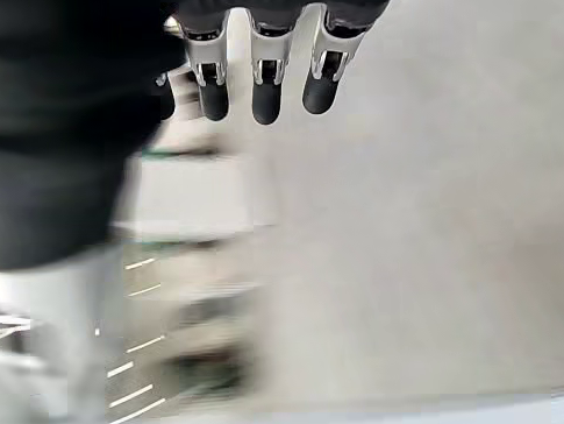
Query: What is the distance between the spot at pixel (x=90, y=302) and the spot at pixel (x=68, y=199), measured point to point?
(A) 161 millimetres
(B) 49 millimetres
(C) 73 millimetres
(D) 108 millimetres
Result: B
Query: What is the distance between the spot at pixel (x=205, y=97) and the spot at pixel (x=80, y=206), measured point to point?
(A) 70 millimetres
(B) 41 millimetres
(C) 119 millimetres
Result: C
Query: What is the distance between the spot at pixel (x=108, y=89) and the spot at pixel (x=263, y=84), measured point to point?
(A) 65 millimetres
(B) 129 millimetres
Result: B
Query: Is the spot at pixel (x=288, y=14) less than 50 millimetres out from the lens?
(A) No
(B) Yes
Result: A
Query: Of the spot at pixel (x=90, y=302) and the spot at pixel (x=263, y=84), which one is farther from the camera?
(A) the spot at pixel (x=263, y=84)
(B) the spot at pixel (x=90, y=302)
Result: A
Query: For this image, is the spot at pixel (x=108, y=89) less than 30 millimetres away from the camera?
(A) Yes
(B) No
Result: B
Query: Camera-to-spot at pixel (x=80, y=206) range?
(A) 19 millimetres
(B) 127 millimetres
(C) 68 millimetres
(D) 36 millimetres
Result: C
